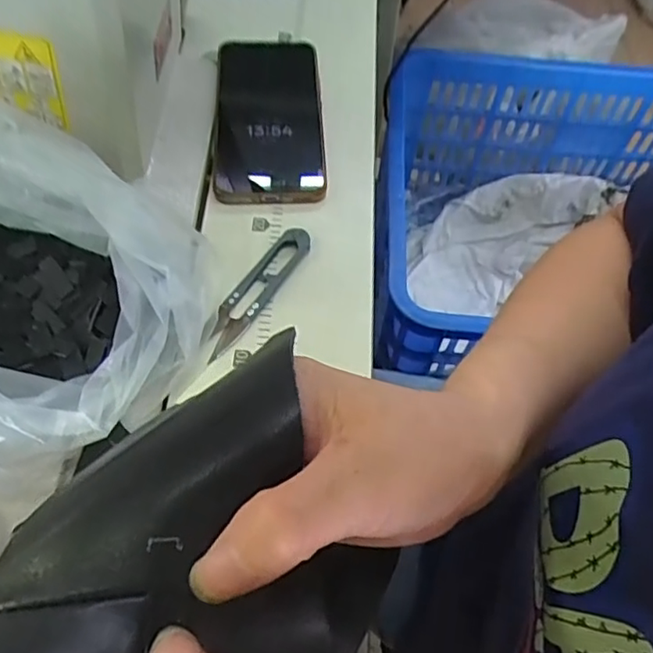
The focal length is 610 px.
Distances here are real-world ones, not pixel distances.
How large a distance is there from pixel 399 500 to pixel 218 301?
0.205m

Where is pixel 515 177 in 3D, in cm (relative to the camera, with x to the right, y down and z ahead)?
(28.4, -22.4, 91.1)

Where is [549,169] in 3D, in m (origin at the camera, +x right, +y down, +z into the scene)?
(0.333, -0.234, 0.904)

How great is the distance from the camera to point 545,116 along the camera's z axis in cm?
84.5

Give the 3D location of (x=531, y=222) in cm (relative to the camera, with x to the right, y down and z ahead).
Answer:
(33.1, -16.8, 97.6)

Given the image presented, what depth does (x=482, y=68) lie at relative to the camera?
0.777 m

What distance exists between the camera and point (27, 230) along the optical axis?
34.7cm

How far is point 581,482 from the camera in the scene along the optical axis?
19.5 centimetres

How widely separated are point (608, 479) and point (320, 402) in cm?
9.2

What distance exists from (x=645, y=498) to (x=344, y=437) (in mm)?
90

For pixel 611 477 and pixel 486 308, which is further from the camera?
pixel 486 308

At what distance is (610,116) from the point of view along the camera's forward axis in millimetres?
843

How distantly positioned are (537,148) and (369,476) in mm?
823

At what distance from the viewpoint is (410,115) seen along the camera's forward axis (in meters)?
0.828

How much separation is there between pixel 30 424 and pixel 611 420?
0.238m

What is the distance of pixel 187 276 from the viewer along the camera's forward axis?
341 millimetres

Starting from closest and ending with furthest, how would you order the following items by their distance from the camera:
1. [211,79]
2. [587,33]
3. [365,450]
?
[365,450]
[211,79]
[587,33]

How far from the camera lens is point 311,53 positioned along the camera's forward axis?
0.471 metres

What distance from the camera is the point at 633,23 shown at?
191.3 cm

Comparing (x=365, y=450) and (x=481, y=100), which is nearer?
(x=365, y=450)

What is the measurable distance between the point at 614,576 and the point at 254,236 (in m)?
0.288

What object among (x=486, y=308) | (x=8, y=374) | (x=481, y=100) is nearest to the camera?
(x=8, y=374)

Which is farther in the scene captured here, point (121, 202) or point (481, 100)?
point (481, 100)
